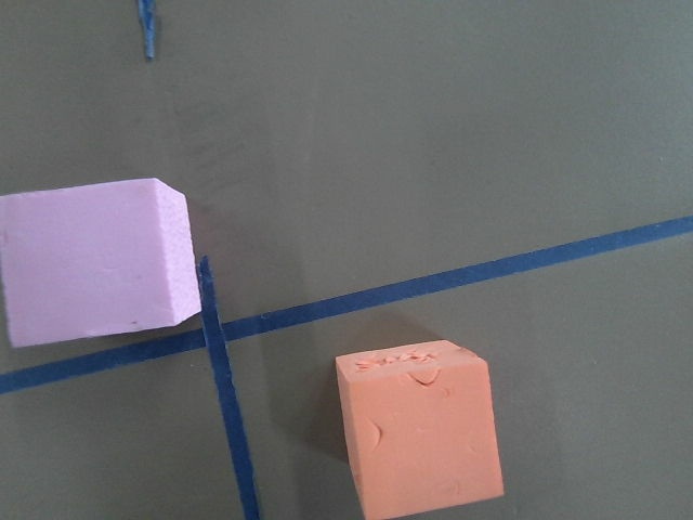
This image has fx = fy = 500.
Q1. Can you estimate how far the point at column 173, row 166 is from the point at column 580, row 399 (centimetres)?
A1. 26cm

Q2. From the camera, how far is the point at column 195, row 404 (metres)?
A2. 0.26m

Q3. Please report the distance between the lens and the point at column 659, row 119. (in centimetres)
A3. 29cm

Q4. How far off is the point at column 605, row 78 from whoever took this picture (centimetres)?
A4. 28cm

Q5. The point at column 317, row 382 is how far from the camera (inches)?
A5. 10in

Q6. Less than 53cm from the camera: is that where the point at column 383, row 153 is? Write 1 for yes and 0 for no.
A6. 1

